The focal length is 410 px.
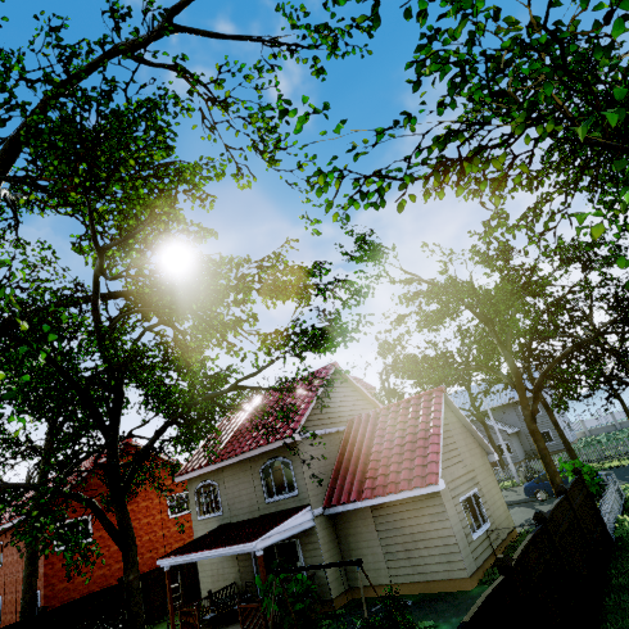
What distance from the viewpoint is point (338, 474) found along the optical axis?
59.2ft

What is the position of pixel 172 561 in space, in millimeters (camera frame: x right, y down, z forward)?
(-5588, 9754, 16592)

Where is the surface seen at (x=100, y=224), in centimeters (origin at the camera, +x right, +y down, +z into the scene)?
(-667, -283, 1281)

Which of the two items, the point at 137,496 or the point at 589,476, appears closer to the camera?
the point at 589,476

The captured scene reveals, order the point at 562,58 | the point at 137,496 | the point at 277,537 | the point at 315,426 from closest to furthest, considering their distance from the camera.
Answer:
the point at 562,58 → the point at 277,537 → the point at 315,426 → the point at 137,496

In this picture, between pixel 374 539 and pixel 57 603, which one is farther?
pixel 57 603

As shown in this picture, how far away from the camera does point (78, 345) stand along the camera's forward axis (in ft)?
61.3

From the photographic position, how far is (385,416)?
18977mm

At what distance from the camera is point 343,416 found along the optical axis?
20.7m

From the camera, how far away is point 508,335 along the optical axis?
1873 cm

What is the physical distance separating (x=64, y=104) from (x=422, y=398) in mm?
16012

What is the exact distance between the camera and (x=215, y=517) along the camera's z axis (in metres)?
20.1

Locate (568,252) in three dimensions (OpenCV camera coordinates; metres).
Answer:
(13.20, -3.24, 21.17)

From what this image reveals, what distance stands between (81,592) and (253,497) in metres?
13.2

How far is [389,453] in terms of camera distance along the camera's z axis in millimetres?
16853

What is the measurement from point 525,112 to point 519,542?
18.0m

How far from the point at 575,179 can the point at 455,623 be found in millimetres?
11731

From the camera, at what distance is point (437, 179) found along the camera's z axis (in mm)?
3755

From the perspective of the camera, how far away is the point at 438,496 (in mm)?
14583

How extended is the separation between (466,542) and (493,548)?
2.04 m

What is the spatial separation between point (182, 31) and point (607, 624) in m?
19.4

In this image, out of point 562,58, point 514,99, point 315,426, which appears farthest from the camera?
point 315,426

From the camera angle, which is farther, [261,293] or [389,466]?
[261,293]
